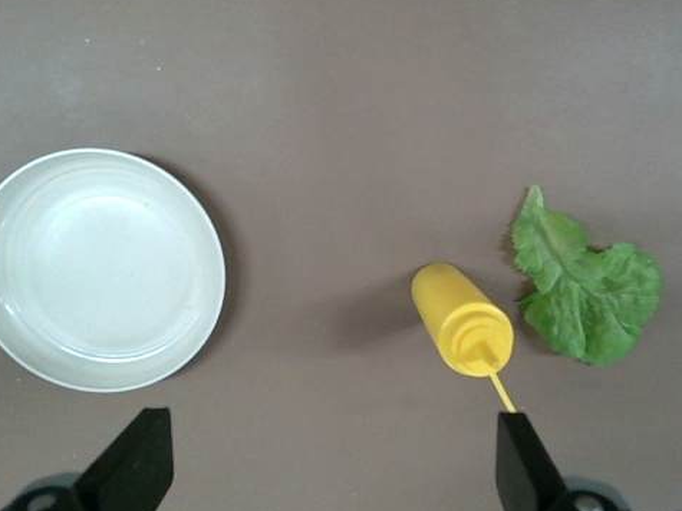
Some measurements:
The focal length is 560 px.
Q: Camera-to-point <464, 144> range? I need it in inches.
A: roughly 18 inches
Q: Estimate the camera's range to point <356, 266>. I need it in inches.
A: roughly 19 inches
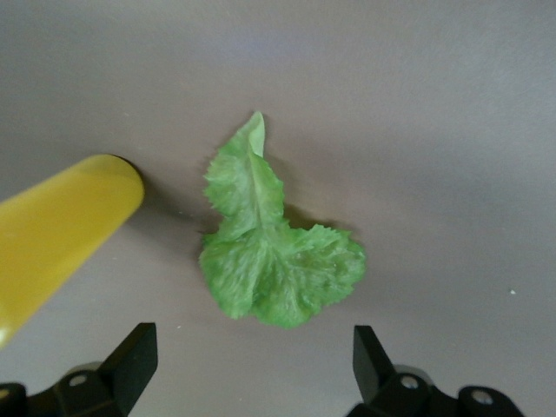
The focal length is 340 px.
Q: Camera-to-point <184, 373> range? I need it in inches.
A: roughly 13 inches
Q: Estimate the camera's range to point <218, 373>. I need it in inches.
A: roughly 13 inches
